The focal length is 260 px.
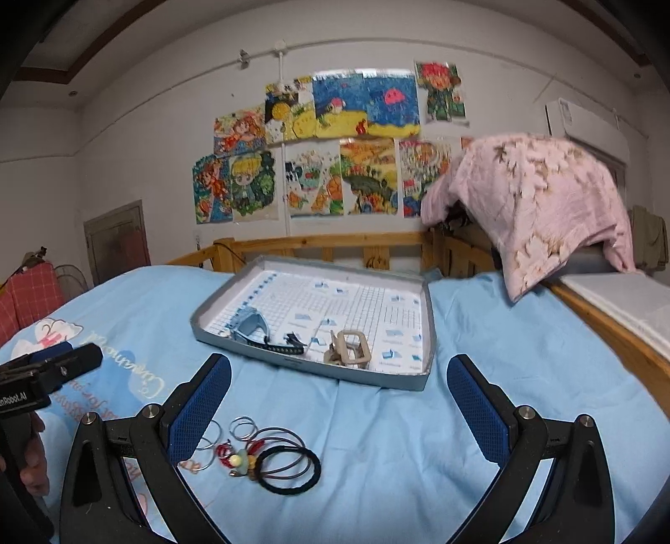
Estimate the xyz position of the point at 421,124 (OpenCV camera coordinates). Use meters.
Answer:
(0.396, -0.743, 1.002)

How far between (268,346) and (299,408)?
9.5 cm

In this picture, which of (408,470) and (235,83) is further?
(235,83)

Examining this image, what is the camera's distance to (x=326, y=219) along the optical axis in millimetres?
1195

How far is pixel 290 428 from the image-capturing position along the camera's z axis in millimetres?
233

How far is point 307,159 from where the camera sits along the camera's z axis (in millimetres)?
1111

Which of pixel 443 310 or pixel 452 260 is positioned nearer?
pixel 443 310

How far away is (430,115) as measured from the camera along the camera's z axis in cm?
98.0

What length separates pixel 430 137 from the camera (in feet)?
3.339

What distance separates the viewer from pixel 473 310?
14.62 inches

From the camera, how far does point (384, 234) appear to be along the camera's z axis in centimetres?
115.1

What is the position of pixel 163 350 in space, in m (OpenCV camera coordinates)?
(-0.264, 0.104, 0.317)

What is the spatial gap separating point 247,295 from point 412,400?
1.103 feet

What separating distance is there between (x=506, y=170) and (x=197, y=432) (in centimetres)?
62.7

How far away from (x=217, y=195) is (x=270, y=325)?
1.107 metres

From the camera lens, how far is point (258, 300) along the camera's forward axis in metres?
0.440

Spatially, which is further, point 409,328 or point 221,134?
point 221,134

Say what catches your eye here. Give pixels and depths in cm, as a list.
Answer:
- grey tray (418, 381): 26.9 cm
- beige clip (350, 348): 32.0 cm
- blue bedsheet (418, 439): 19.8 cm
